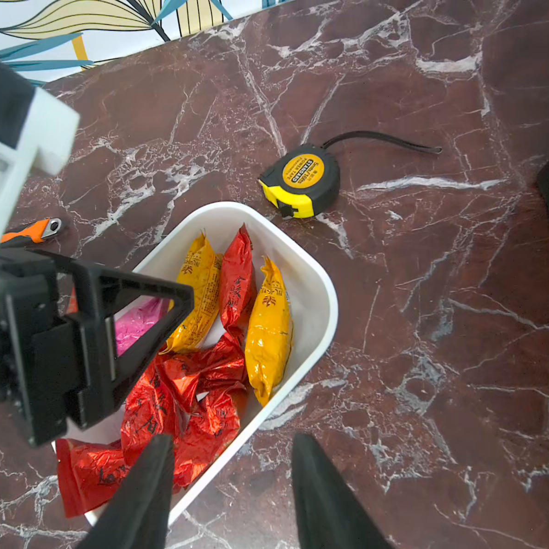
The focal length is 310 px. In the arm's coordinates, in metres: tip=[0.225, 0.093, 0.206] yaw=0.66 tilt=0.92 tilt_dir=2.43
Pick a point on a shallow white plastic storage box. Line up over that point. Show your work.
Shallow white plastic storage box: at (220, 217)
Where the gripper would land: (289, 435)
Offset right in the image ≈ -0.047 m
Offset up in the image ≈ 0.173 m
Image right, in the arm's axes = (cos(yaw), sin(yaw)) = (cos(0.66), sin(0.66)) = (0.790, 0.613)
Image up, in the arm's axes = (-sin(yaw), cos(yaw)) = (-0.613, 0.790)
Move = offset right * image right + offset up * image up = -0.047 * (0.790, 0.613) + 0.173 * (-0.613, 0.790) = (-0.143, 0.108) m
Target = tip + move = (0.225, 0.093) + (-0.143, 0.108) = (0.082, 0.201) m
Distance to move = sqrt((-0.143)^2 + 0.108^2) = 0.179 m
Lined up before the move (within 0.02 m)? 0.179 >= 0.02, so no
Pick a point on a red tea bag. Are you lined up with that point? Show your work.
Red tea bag: at (91, 469)
Where the gripper would land: (289, 435)
Offset right in the image ≈ -0.147 m
Offset up in the image ≈ -0.024 m
Image right, in the arm's axes = (cos(yaw), sin(yaw)) = (cos(0.66), sin(0.66)) = (0.790, 0.613)
Image up, in the arm's axes = (-sin(yaw), cos(yaw)) = (-0.613, 0.790)
Move = offset right * image right + offset up * image up = -0.147 * (0.790, 0.613) + (-0.024) * (-0.613, 0.790) = (-0.101, -0.109) m
Target = tip + move = (0.225, 0.093) + (-0.101, -0.109) = (0.124, -0.016) m
Distance to move = sqrt((-0.101)^2 + (-0.109)^2) = 0.149 m
Lined up (within 0.02 m)? 0.149 >= 0.02, so no
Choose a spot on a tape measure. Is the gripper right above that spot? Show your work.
Tape measure: at (300, 183)
Where the gripper would land: (289, 435)
Offset right in the image ≈ 0.029 m
Offset up in the image ≈ 0.212 m
Image right, in the arm's axes = (cos(yaw), sin(yaw)) = (cos(0.66), sin(0.66)) = (0.790, 0.613)
Image up, in the arm's axes = (-sin(yaw), cos(yaw)) = (-0.613, 0.790)
Move = offset right * image right + offset up * image up = 0.029 * (0.790, 0.613) + 0.212 * (-0.613, 0.790) = (-0.107, 0.185) m
Target = tip + move = (0.225, 0.093) + (-0.107, 0.185) = (0.118, 0.278) m
Distance to move = sqrt((-0.107)^2 + 0.185^2) = 0.214 m
Lined up (within 0.02 m)? 0.214 >= 0.02, so no
